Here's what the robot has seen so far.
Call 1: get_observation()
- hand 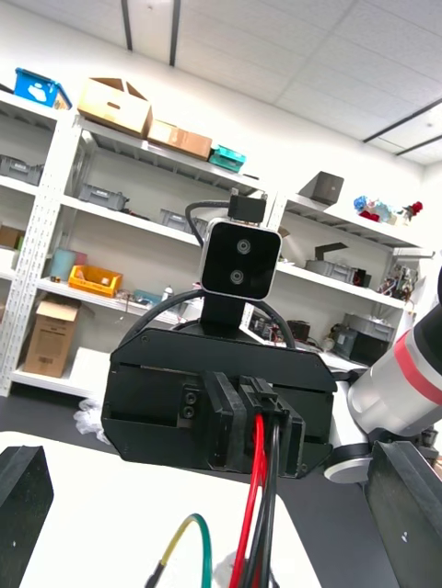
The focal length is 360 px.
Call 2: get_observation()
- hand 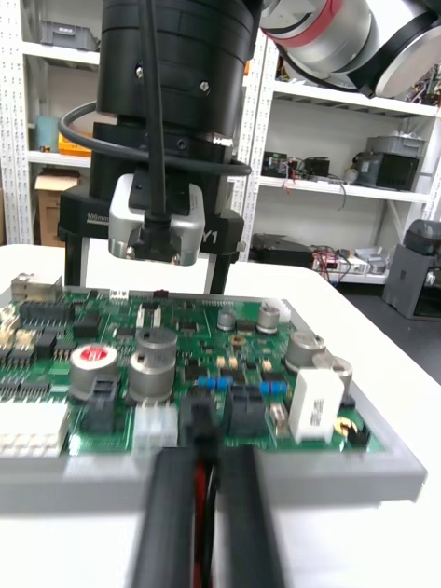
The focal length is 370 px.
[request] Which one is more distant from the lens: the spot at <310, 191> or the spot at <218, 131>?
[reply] The spot at <310, 191>.
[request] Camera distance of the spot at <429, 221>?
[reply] 8.0 ft.
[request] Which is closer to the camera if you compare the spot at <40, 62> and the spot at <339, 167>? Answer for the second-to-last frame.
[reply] The spot at <40, 62>.
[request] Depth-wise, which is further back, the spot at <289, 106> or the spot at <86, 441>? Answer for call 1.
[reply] The spot at <289, 106>.
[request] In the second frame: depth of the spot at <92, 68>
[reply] 7.3 ft.
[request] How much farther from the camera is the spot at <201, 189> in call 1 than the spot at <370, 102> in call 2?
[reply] 1.3 ft.
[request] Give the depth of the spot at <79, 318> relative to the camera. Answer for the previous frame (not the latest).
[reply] 8.9 ft.
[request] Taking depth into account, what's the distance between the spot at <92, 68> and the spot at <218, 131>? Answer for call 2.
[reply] 8.4 ft.
